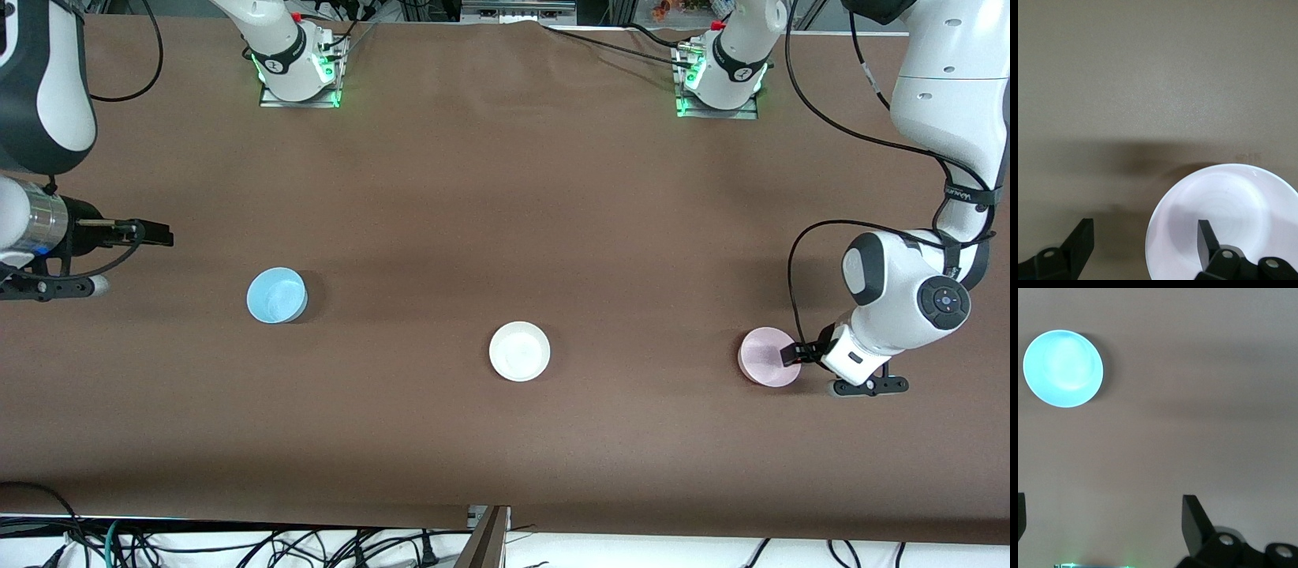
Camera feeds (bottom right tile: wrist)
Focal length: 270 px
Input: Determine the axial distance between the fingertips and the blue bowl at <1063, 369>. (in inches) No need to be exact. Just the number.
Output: 11
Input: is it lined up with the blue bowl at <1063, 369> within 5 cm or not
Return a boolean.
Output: False
